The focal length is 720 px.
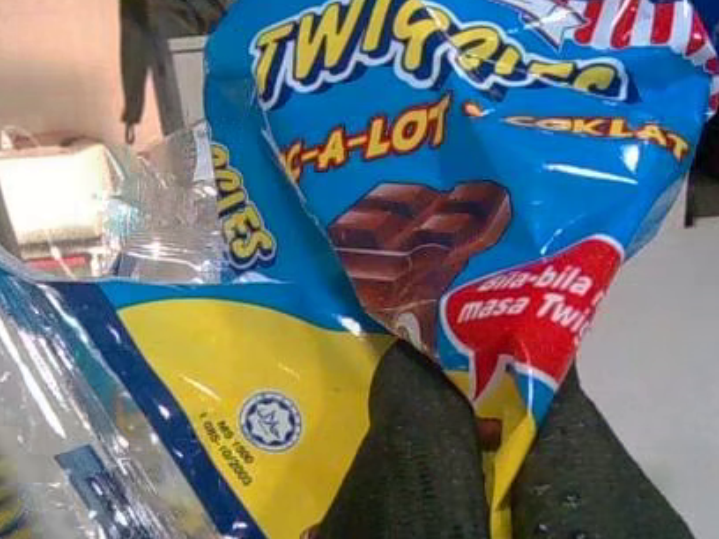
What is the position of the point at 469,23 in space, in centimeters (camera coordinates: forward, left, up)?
(10.6, -1.6, 3.6)

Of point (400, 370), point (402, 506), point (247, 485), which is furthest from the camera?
point (247, 485)

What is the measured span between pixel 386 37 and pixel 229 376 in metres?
0.056

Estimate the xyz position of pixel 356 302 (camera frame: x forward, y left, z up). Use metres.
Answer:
(0.109, 0.000, -0.005)

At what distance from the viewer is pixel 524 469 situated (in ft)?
0.212

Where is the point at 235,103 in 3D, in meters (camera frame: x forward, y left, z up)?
(0.128, 0.021, 0.028)

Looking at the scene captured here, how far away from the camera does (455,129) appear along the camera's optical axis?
0.097 metres

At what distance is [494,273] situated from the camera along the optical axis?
0.266ft

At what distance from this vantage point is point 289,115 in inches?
4.46

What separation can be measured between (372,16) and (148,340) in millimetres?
60

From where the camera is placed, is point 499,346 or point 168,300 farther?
point 168,300

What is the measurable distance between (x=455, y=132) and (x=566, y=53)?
0.022 metres

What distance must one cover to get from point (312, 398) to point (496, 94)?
0.052m

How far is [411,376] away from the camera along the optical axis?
81mm

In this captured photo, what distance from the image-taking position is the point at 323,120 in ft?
0.361

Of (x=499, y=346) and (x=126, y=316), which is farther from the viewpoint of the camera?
(x=126, y=316)

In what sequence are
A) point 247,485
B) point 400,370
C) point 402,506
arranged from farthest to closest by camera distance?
point 247,485
point 400,370
point 402,506

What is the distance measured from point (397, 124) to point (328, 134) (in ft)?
0.037

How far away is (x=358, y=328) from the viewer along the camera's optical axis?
0.357 feet

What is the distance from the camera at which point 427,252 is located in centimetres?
9.2

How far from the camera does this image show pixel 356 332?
10.9 centimetres

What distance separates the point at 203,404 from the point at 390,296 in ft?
0.122

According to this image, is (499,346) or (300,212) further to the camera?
(300,212)
